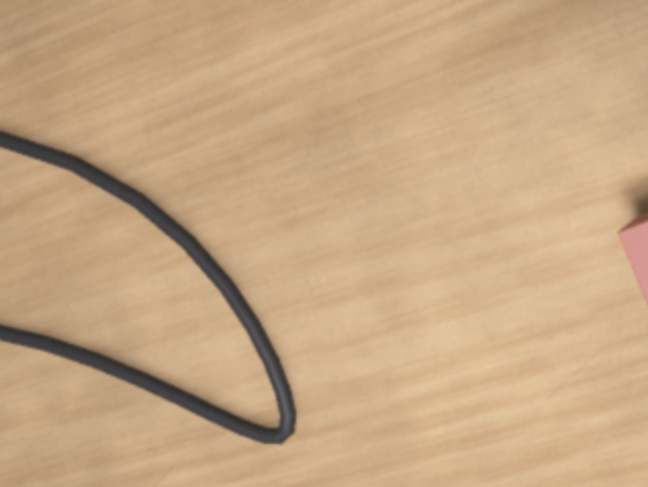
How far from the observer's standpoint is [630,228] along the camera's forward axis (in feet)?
1.310

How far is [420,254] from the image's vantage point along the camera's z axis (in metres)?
0.465

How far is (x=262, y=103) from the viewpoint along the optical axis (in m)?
0.482

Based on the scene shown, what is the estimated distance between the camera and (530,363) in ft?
1.489

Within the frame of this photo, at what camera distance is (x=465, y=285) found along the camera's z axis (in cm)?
45.9

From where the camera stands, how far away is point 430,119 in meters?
0.453
